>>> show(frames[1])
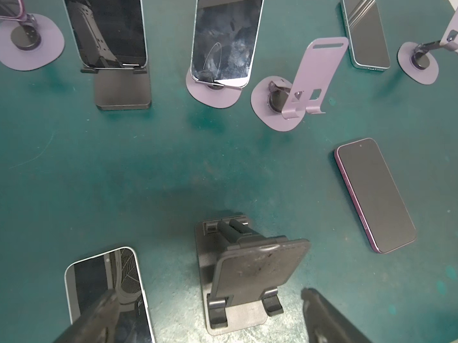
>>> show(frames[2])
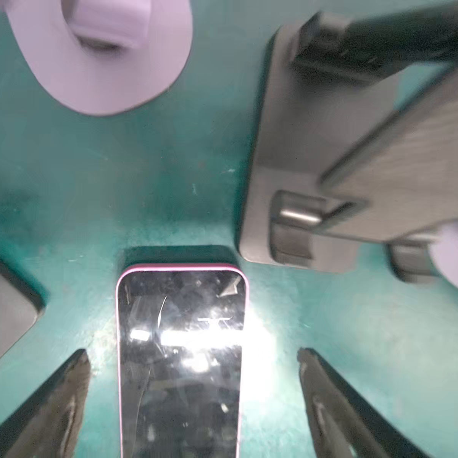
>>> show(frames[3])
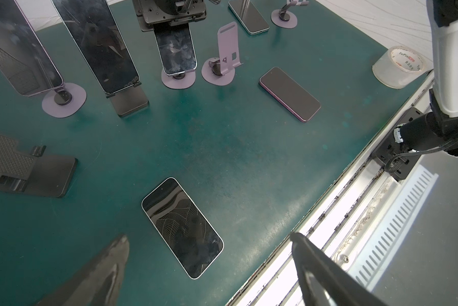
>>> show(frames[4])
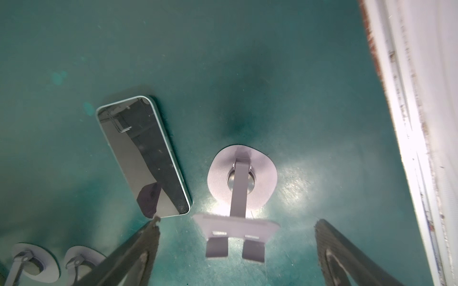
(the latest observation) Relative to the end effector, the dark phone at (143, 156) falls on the left.
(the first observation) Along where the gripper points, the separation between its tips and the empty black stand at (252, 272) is 0.055 m.
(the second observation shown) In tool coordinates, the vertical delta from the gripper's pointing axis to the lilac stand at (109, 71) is 0.092 m up.
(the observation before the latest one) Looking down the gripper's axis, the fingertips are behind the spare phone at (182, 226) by 0.145 m.
